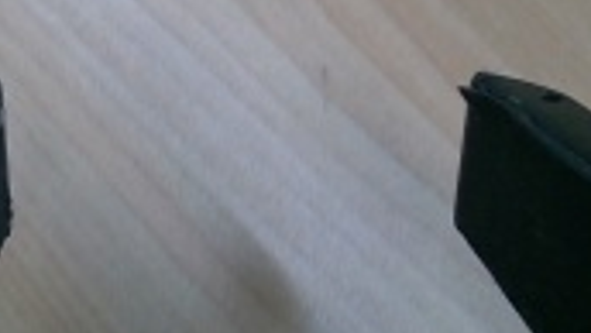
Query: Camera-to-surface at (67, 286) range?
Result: Approximately 12.3 centimetres.
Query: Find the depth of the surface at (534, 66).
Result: Approximately 17.1 centimetres.
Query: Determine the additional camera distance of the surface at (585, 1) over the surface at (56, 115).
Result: Approximately 5.2 centimetres.
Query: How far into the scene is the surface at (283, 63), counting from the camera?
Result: Approximately 15.0 centimetres.
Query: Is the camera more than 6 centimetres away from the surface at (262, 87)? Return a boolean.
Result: True
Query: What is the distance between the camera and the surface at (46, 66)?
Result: Approximately 13.2 centimetres.
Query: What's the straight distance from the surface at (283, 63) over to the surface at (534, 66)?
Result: Approximately 5.8 centimetres.
